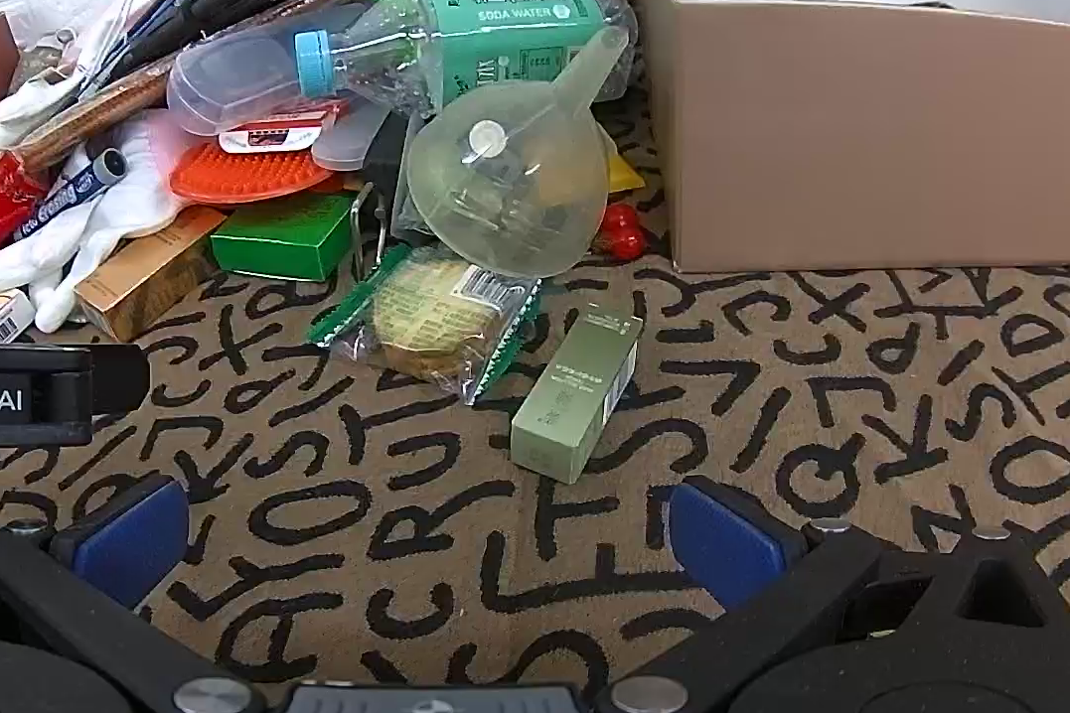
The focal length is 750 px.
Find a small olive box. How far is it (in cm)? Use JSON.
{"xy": [577, 395], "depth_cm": 23.5}
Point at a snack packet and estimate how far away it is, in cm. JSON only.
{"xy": [433, 316], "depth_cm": 28.2}
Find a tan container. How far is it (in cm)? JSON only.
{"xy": [910, 137], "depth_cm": 23.3}
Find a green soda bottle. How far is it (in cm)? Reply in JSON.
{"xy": [473, 28], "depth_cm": 31.1}
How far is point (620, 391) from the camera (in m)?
0.250
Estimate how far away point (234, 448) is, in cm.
27.3
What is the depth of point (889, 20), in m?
0.205
